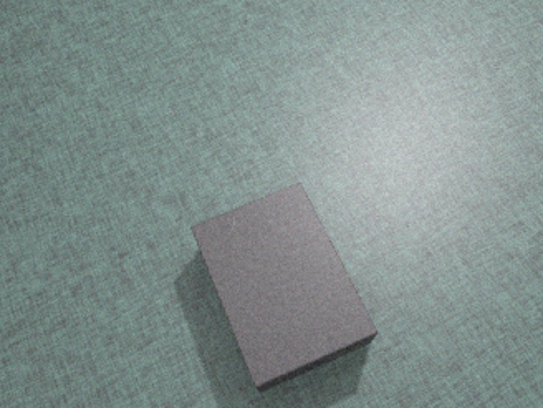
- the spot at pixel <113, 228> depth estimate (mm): 388
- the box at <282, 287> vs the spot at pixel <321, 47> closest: box at <282, 287>
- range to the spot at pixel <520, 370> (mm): 321
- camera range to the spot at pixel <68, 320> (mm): 355
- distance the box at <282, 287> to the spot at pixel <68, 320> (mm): 166
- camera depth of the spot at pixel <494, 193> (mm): 383
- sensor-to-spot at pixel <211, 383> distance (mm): 329
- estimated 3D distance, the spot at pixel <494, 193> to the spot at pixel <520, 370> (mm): 136
